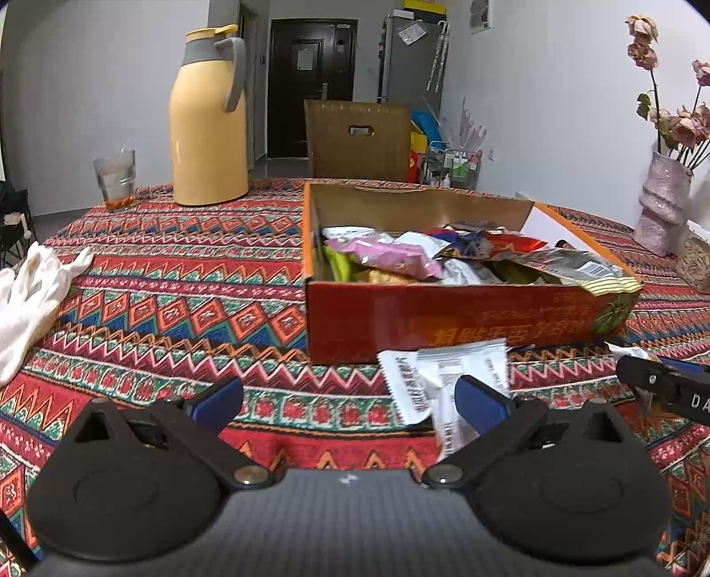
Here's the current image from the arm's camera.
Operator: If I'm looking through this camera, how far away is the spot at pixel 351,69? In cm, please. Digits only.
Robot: 381.0
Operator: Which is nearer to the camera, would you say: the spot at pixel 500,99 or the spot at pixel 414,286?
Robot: spot at pixel 414,286
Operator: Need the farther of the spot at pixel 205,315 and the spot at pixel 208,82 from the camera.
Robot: spot at pixel 208,82
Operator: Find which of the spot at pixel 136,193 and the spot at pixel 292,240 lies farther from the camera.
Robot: spot at pixel 136,193
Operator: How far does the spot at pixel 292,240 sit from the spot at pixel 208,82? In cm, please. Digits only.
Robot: 29.9
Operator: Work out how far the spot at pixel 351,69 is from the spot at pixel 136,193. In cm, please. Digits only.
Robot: 437.7
